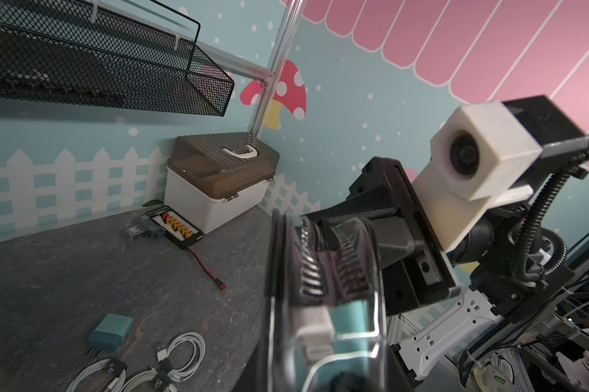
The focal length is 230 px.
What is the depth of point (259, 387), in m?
0.059
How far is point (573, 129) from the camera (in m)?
0.092
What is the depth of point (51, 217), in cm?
51.3
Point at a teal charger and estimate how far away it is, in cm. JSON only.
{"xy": [107, 337], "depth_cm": 37.2}
